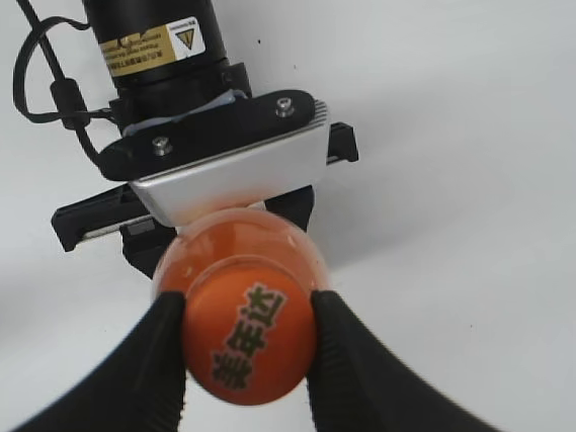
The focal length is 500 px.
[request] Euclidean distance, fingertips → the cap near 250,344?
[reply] 0.7 inches
